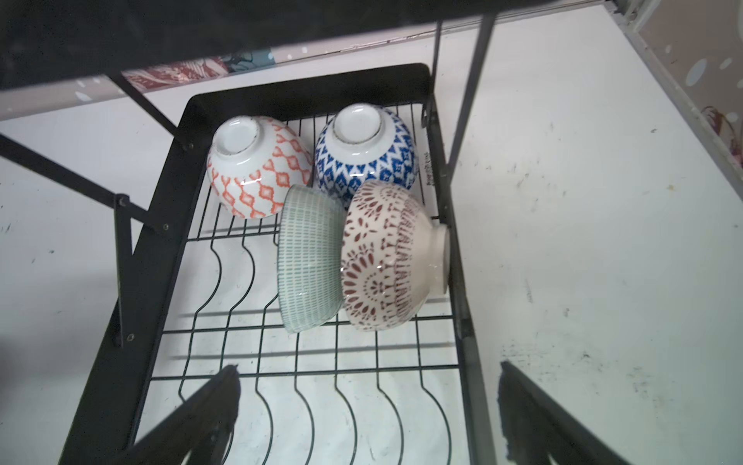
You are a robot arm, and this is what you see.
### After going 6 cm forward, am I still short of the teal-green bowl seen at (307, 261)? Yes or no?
yes

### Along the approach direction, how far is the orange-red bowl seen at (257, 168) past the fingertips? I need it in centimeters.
19 cm along the approach axis.

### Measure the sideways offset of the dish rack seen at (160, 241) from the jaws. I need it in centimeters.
20 cm to the left, approximately.

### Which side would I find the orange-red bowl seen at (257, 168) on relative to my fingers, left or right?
Left.

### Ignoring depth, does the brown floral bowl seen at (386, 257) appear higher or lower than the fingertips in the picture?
In the picture, the brown floral bowl seen at (386, 257) appears higher than the fingertips.

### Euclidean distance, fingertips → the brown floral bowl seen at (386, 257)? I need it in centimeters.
Close to 8 cm.

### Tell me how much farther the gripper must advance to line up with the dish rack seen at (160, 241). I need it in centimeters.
16 cm or so.

